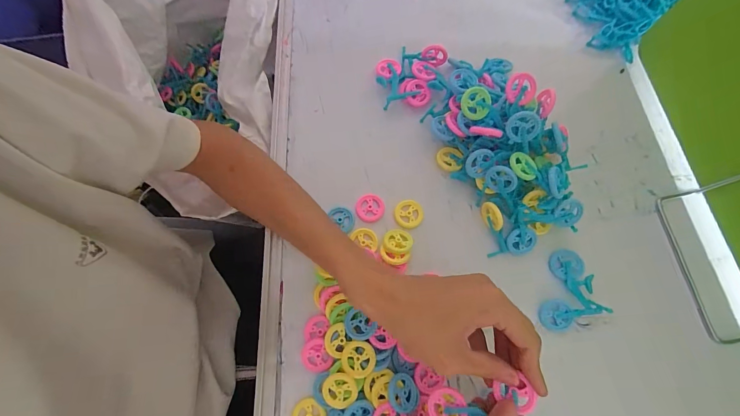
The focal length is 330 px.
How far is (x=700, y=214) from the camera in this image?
0.348 metres

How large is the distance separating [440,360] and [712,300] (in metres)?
0.316

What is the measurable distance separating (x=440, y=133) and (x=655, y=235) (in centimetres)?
25.1

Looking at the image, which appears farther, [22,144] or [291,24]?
[291,24]

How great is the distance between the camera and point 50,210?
0.768ft

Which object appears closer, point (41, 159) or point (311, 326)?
point (41, 159)

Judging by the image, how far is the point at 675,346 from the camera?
31.3cm

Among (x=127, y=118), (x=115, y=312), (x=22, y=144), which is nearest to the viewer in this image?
(x=22, y=144)

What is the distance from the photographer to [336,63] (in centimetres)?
39.7

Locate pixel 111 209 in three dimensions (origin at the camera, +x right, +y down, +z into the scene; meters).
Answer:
(-0.204, 0.001, 0.257)

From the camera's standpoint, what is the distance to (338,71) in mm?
393

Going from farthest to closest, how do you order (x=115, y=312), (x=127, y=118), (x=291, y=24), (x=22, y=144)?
(x=291, y=24) > (x=115, y=312) > (x=127, y=118) > (x=22, y=144)

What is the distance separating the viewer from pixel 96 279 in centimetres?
25.7

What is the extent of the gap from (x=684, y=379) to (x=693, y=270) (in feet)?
0.357

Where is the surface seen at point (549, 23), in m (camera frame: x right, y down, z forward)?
(0.231, -0.237, 0.420)

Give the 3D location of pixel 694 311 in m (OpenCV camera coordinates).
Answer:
(0.322, 0.103, 0.324)

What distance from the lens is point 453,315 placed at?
0.218 metres

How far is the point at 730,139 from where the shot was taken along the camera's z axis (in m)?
0.351

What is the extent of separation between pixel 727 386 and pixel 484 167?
29.5 centimetres

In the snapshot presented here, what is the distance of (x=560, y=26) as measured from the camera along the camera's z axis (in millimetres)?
418

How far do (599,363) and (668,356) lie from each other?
0.067 m

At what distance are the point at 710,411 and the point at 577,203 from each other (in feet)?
0.708

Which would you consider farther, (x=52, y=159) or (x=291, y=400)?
(x=291, y=400)
